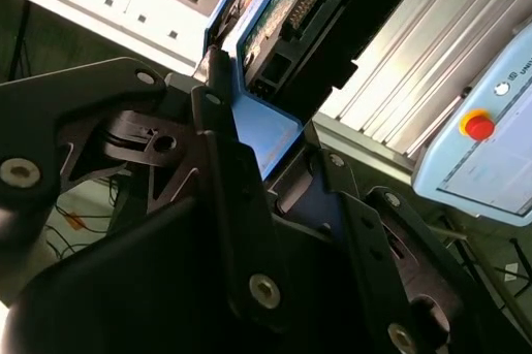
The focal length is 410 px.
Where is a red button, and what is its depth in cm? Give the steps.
Position in the image: (478, 127)
Edge pixels: (471, 118), (489, 137)
Span in the image = √((489 − 471)² + (137 − 118)²) = 26 px
Actual span ≈ 3.0 cm
Depth = focal length × actual span ÷ span in the image = 410 × 3.0 ÷ 26 = 47.3 cm
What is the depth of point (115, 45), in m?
1.322
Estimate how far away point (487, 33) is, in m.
0.477
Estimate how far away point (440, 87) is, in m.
0.512
